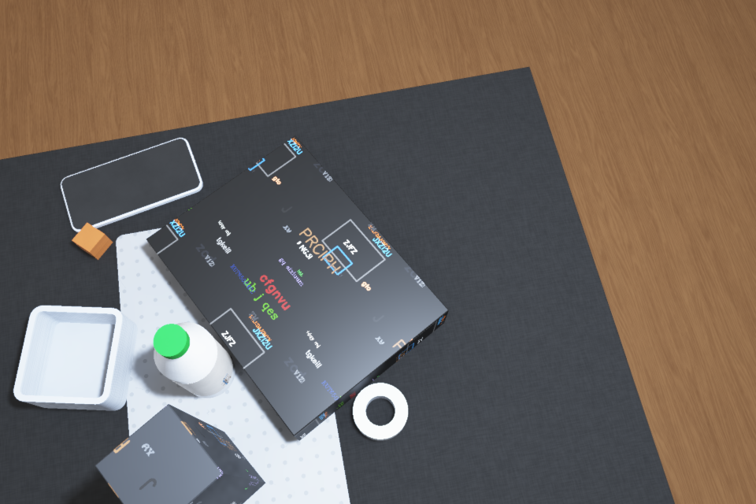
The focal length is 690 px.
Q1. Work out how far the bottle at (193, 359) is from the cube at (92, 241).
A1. 0.245 meters

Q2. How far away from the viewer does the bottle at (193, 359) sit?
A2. 0.645 meters

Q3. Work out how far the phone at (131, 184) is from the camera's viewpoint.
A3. 0.842 meters

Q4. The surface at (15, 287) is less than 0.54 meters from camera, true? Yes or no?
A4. no

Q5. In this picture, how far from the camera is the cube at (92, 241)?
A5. 0.797 meters

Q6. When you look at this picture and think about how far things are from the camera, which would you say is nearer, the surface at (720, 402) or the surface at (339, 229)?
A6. the surface at (339, 229)

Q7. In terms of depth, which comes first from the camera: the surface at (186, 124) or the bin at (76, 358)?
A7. the bin at (76, 358)

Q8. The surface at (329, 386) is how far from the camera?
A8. 0.710 meters

